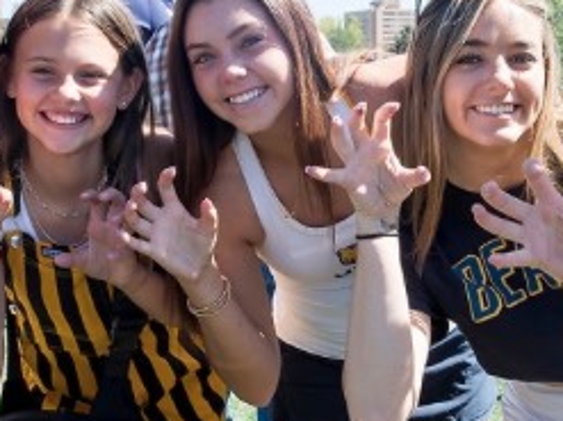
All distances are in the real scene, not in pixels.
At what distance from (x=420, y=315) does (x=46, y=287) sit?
0.94 meters

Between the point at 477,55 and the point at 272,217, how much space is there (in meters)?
0.67

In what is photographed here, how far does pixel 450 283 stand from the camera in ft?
9.36

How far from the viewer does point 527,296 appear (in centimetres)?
280

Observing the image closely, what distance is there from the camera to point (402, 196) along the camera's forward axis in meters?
2.55

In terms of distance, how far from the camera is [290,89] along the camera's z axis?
293 centimetres

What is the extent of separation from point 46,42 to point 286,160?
0.70m

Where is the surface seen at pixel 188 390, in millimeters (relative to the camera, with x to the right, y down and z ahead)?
(-244, 469, 2970)

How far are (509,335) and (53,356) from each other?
1.16 m

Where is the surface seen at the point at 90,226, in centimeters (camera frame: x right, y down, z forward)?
(-46, 4, 272)

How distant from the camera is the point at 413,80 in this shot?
9.47 ft

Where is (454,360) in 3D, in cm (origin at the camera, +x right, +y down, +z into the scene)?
(50, 43, 326)

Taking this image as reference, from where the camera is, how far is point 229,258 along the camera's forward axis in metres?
2.93

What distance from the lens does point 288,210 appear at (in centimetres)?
296

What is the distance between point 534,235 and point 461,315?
23.6 inches

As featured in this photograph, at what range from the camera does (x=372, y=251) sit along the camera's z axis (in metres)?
2.56

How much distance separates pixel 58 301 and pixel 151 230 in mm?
404

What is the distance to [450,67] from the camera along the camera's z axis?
2819 millimetres
